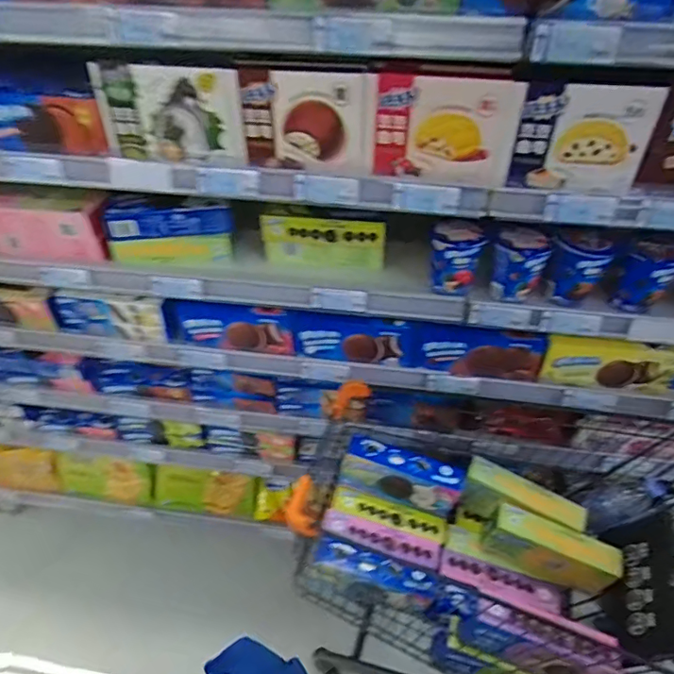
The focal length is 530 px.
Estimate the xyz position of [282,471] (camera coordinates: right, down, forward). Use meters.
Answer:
(-0.133, 0.328, 1.285)

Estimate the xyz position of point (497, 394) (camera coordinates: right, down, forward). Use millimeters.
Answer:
(305, 109, 1017)

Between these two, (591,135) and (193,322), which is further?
(193,322)

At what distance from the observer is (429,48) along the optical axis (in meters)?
0.67

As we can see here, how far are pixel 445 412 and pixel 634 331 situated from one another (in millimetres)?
379

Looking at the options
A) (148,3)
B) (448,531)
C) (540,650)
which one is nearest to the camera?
(148,3)

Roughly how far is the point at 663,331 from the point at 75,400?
1.22m

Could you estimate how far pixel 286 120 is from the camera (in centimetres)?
74.4

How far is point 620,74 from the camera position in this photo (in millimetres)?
643

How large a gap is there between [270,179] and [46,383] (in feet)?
2.61

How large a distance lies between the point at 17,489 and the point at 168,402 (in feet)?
2.06

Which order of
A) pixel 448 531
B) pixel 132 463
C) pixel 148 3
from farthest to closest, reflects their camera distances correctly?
pixel 132 463, pixel 448 531, pixel 148 3

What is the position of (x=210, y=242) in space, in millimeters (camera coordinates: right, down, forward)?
(-226, -168, 944)

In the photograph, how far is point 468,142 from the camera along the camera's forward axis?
0.72 metres

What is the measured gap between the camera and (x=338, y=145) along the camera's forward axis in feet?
2.47

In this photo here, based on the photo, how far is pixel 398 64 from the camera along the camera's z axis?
712 mm

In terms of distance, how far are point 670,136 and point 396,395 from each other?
0.63 metres

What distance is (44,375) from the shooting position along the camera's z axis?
118.9 centimetres

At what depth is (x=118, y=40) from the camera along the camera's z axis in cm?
68.2

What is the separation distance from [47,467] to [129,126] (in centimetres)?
102.7

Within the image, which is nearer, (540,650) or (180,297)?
(540,650)

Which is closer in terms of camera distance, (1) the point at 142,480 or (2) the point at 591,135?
(2) the point at 591,135

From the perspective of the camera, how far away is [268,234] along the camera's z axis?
951 millimetres
